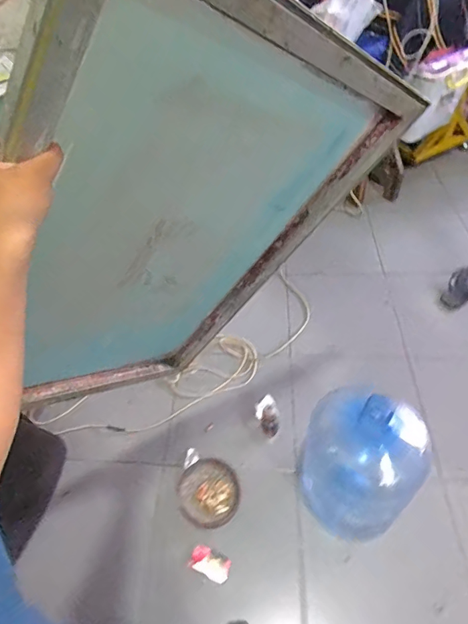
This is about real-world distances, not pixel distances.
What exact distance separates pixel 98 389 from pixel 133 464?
2.064 feet

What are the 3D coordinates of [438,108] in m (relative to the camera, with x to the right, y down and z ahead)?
(0.908, -0.912, 1.822)

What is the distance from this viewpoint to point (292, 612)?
1.125m

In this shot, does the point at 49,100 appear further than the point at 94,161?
No

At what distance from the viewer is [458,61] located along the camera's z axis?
5.521 ft

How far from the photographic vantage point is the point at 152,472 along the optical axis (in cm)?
131.4

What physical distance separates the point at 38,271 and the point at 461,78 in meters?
2.006

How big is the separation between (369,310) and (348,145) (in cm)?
118.9

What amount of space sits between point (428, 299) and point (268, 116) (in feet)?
4.713

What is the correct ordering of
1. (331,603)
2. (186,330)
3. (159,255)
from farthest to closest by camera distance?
1. (331,603)
2. (186,330)
3. (159,255)

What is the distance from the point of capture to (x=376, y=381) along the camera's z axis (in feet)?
4.494

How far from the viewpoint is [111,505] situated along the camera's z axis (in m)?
1.267

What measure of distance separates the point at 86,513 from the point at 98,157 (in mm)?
1174

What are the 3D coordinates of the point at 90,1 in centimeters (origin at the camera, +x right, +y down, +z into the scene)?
(-9.6, -20.7, 25.1)

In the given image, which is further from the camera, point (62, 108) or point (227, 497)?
point (227, 497)

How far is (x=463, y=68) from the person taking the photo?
1.717 meters

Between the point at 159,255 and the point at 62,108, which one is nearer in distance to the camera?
the point at 62,108

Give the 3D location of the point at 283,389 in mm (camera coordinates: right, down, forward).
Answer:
(160, 249, 1426)

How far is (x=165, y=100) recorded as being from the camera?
0.376 metres

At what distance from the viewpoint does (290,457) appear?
1298 mm

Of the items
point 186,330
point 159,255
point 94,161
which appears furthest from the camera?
point 186,330

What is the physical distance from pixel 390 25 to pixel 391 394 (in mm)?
1273

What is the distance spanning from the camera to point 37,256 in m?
0.425
